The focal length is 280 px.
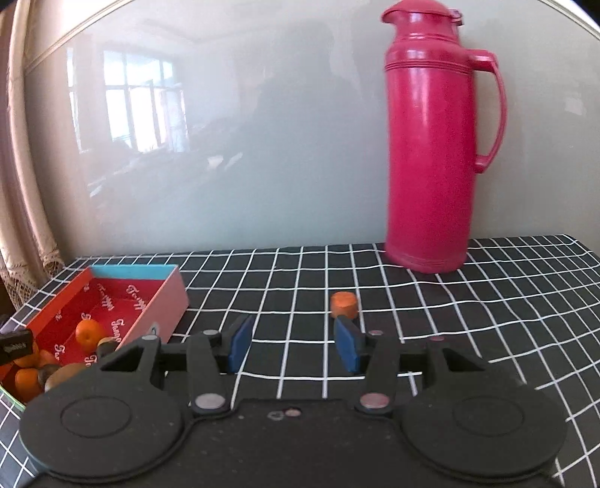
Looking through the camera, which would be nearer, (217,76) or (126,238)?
(217,76)

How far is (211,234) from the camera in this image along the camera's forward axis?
0.489m

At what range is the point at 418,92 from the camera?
268mm

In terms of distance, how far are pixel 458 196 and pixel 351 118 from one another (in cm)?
19.6

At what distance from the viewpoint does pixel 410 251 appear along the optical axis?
36.2 cm

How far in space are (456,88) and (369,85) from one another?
0.148m

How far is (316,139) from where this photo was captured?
0.404 meters

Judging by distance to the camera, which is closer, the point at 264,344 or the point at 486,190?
the point at 264,344

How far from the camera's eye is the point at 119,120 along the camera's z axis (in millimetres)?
410

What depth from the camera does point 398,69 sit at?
271 mm

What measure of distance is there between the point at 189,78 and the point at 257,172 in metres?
0.206

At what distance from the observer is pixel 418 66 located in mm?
250

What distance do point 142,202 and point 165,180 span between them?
71 mm

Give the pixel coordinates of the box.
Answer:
[150, 300]

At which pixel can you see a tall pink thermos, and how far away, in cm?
[431, 150], 29.4 cm

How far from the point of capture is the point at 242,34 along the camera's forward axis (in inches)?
13.23

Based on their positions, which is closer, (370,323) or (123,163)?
(370,323)

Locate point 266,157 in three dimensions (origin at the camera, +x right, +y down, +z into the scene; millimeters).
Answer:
(-44, -153, 424)

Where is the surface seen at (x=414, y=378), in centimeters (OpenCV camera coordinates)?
(10.2, 10.4, 20.4)
